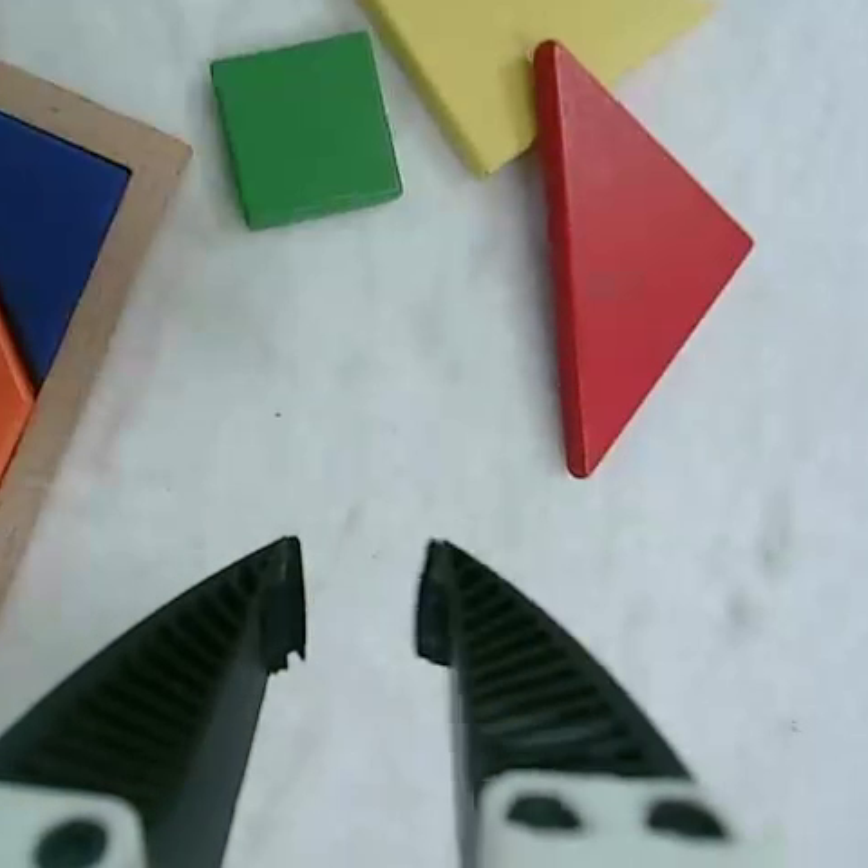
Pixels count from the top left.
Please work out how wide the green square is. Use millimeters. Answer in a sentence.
To grasp the green square, the gripper must open about 35 millimeters.
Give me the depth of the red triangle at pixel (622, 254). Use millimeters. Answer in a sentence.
The red triangle at pixel (622, 254) appears at a camera distance of 184 millimeters.
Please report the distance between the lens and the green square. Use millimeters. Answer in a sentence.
The green square lies at roughly 177 millimeters from the camera.
